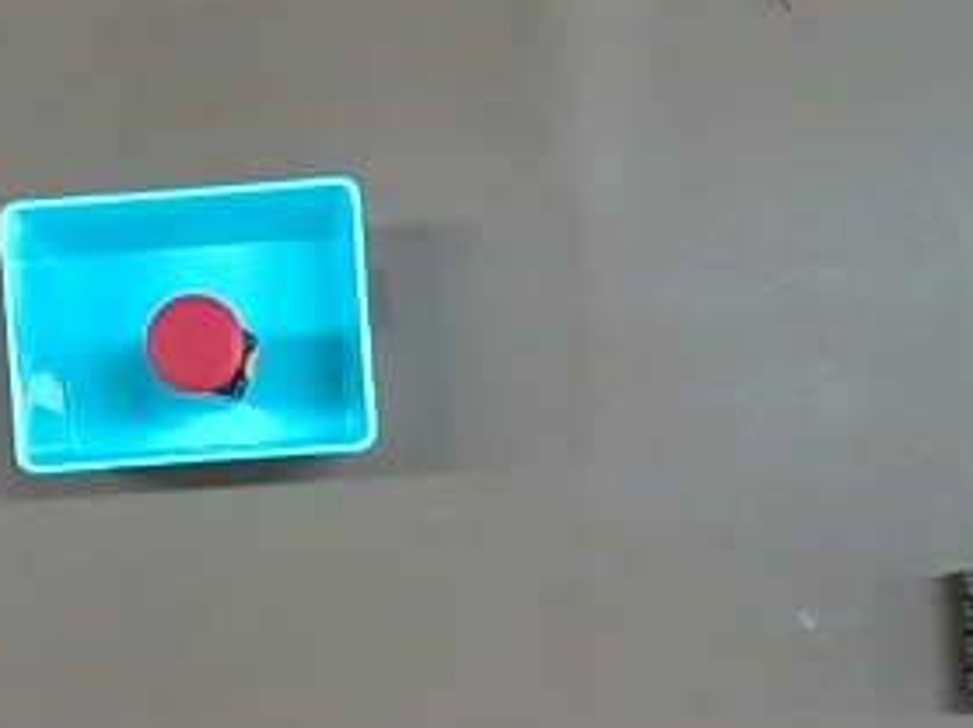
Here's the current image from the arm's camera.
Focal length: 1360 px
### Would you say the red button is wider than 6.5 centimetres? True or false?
False

